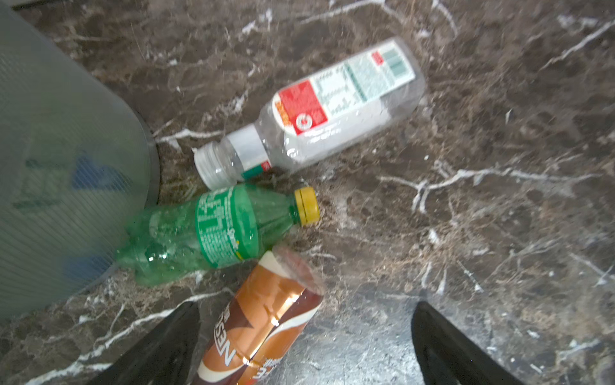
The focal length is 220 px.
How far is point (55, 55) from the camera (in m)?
0.154
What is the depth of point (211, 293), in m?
0.211
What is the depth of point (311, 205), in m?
0.178
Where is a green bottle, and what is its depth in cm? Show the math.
Location: (223, 229)
Edge pixels: (116, 257), (316, 202)
Size in pixels = √((316 − 116)² + (257 − 202)²) = 207 px
Physical size ≈ 15.9 cm
Depth = focal length × physical size / size in pixels = 220 × 15.9 / 207 = 16.9 cm
